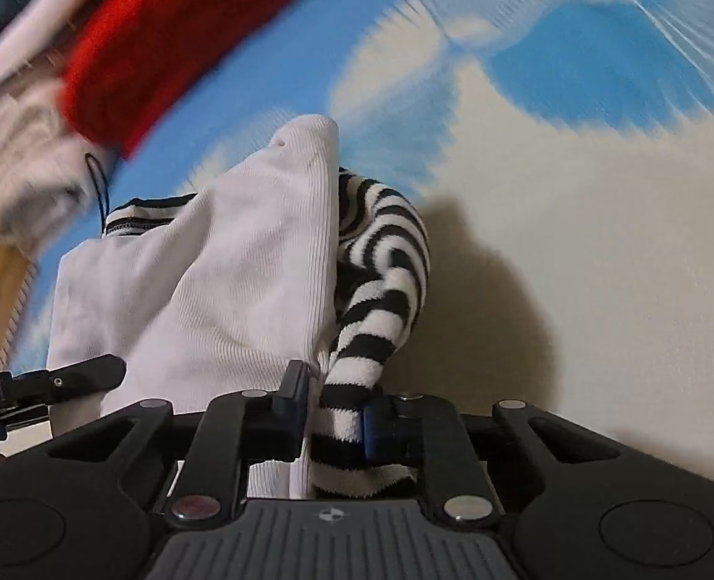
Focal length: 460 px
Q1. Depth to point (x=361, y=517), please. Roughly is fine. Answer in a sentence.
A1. That's 6 cm.

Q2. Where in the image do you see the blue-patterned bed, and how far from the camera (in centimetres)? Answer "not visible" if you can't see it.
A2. (x=616, y=197), 19 cm

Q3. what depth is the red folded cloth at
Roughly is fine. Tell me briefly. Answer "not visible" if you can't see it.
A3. 64 cm.

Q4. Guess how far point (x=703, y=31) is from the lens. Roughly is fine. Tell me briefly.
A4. About 18 cm from the camera.

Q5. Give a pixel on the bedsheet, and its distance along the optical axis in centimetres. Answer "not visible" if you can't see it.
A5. (x=616, y=160), 20 cm

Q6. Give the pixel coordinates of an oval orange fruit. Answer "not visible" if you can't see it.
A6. not visible

